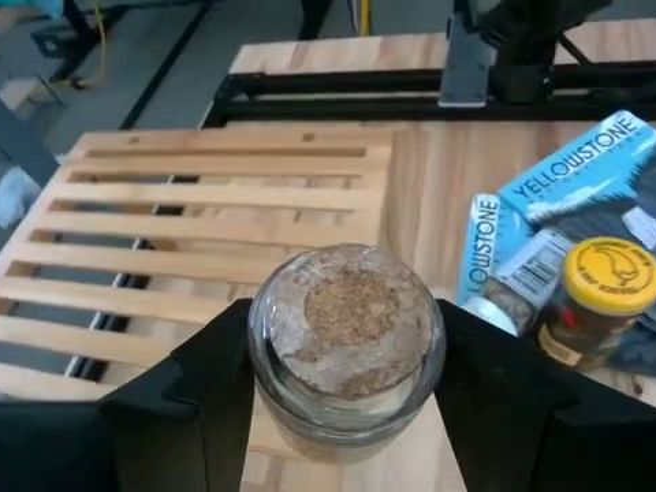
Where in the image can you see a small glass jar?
(343, 340)

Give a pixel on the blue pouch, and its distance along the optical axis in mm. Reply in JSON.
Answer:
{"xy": [566, 205], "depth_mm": 414}

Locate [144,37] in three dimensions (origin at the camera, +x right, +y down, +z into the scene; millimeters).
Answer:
(-1128, -1278, 2635)

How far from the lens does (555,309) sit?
0.988ft

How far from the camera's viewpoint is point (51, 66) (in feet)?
8.448

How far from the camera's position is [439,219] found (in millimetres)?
451

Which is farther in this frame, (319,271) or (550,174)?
(550,174)

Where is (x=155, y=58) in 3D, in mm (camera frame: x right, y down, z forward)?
(-980, -1064, 2440)

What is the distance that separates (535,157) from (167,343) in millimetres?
415

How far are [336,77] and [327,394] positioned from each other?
566mm

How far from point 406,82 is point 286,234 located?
0.385 meters

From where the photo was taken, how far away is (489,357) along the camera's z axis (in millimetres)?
81

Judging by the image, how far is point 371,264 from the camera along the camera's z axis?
0.100 meters

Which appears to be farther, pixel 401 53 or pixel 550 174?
pixel 401 53

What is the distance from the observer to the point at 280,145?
30.7 cm

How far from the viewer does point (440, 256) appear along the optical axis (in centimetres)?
42.6

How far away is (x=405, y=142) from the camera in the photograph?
52.5cm

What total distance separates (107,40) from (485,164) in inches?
117.53

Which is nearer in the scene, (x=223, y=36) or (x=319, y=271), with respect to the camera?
(x=319, y=271)
